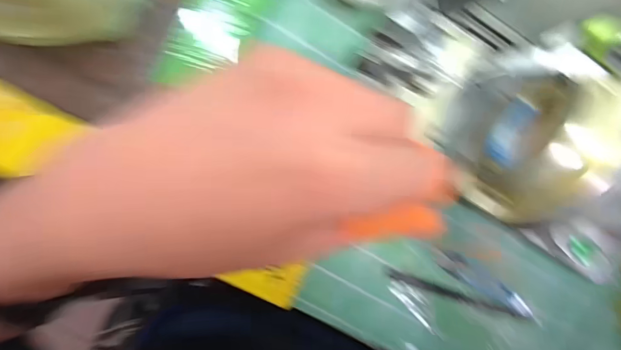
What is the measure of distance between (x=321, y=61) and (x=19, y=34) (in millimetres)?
262

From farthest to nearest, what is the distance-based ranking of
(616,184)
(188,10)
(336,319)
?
(336,319) → (188,10) → (616,184)

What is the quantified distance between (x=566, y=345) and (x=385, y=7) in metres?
0.41

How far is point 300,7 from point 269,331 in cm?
36.9

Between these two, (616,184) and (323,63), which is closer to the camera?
(616,184)

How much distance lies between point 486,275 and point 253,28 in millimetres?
365

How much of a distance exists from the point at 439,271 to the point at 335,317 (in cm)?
12.5

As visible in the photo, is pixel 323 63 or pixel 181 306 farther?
pixel 181 306

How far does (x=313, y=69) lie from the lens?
387mm

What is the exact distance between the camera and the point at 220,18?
368 millimetres

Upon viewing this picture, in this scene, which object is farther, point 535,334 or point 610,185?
point 535,334

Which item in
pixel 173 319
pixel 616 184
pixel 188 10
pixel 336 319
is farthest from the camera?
pixel 173 319

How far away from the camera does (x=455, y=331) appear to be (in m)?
0.42

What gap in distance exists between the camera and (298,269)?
0.37m

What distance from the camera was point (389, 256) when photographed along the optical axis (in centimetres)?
40.6

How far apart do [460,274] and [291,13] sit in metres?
0.33

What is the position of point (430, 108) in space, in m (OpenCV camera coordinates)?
(0.121, -0.067, 0.376)

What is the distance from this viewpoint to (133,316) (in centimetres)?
40.9

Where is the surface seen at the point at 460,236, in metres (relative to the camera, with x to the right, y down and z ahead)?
(0.165, 0.068, 0.411)

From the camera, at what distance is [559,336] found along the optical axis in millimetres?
417

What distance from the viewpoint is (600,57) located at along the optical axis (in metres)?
0.23

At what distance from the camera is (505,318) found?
1.383 ft

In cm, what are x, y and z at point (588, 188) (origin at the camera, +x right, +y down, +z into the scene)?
(16.1, 0.8, 21.7)
